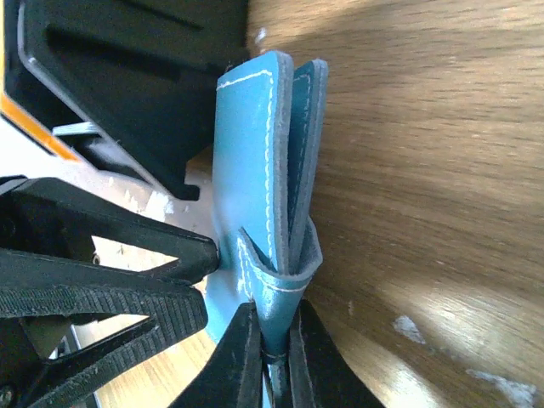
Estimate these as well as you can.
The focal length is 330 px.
the spot at pixel x=189, y=49 range from camera (inches)	4.6
the spot at pixel x=23, y=155 distance to camera (inches)	22.8
distance camera to the card holder at x=247, y=162 (inches)	3.2
measured depth of the spot at pixel x=6, y=235 (inches)	4.7
proximity winner the spot at pixel x=186, y=80 vs the spot at pixel x=374, y=242	spot at pixel x=374, y=242
